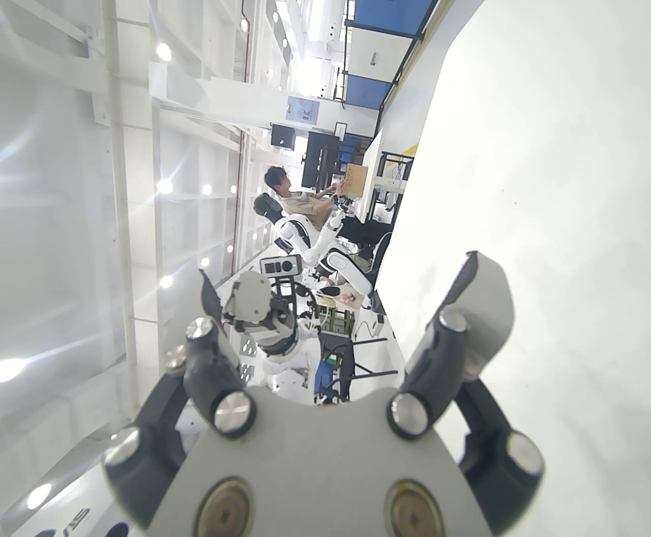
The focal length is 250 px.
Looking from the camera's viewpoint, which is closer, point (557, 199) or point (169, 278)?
point (557, 199)

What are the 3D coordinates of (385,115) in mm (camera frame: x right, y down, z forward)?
(990, -2516, 4039)

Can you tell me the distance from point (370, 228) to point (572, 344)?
2046mm

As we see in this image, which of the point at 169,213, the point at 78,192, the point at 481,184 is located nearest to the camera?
the point at 481,184

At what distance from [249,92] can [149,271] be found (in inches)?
123.74

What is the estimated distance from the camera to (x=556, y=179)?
0.617 ft

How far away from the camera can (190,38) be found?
143.88 inches

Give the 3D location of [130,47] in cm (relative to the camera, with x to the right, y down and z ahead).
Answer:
(-240.3, -252.9, 269.5)

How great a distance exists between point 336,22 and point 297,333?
655.8 centimetres

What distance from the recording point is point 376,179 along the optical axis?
156.3 centimetres

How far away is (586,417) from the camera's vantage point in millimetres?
137

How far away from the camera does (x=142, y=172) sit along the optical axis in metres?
3.00

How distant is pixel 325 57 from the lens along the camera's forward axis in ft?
16.30

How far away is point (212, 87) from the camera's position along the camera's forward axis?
11.507 feet

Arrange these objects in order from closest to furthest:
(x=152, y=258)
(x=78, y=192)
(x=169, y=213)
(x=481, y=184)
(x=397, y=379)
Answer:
(x=481, y=184) → (x=397, y=379) → (x=78, y=192) → (x=152, y=258) → (x=169, y=213)

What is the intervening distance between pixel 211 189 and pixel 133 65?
208.3 cm

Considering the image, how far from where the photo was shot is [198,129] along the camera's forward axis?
3.92m

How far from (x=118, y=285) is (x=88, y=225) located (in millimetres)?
916

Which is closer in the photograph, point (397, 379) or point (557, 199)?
point (557, 199)

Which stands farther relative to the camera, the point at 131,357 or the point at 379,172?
the point at 131,357

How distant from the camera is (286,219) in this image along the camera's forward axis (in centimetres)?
187.6

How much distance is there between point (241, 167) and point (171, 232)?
7.609ft

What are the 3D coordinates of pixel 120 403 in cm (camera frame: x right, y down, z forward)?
(-321.0, 223.9, 344.7)
